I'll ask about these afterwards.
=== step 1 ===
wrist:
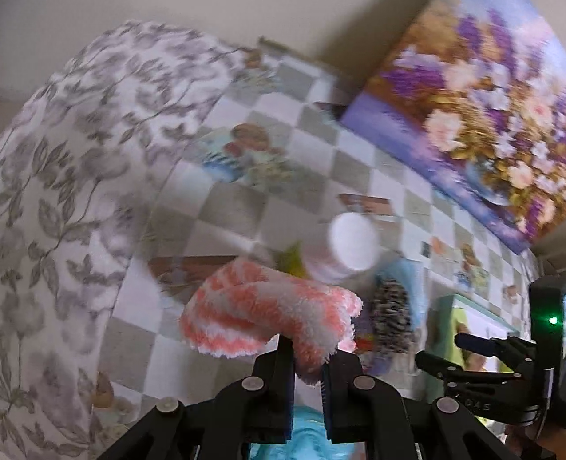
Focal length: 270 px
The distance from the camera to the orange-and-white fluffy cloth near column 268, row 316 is 10.8 centimeters.
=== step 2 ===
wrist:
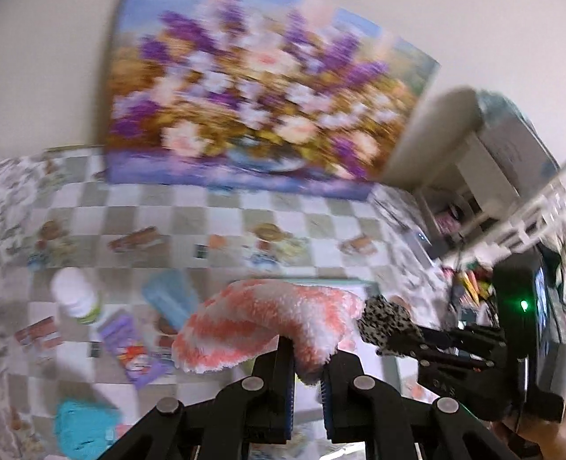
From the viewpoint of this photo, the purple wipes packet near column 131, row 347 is 31.9 centimeters away.
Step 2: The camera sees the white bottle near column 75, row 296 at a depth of 25.8 centimeters.
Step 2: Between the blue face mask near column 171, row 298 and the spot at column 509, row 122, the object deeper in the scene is the spot at column 509, row 122.
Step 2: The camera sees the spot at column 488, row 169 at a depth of 56.0 centimeters.
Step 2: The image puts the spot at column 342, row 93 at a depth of 46.6 centimeters.
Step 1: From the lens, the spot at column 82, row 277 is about 21.7 centimeters away.
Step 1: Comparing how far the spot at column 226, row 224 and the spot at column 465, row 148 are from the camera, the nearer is the spot at column 226, row 224.
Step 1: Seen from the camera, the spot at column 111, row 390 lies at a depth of 18.9 centimeters.
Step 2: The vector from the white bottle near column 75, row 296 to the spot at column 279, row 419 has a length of 32.5 centimeters.
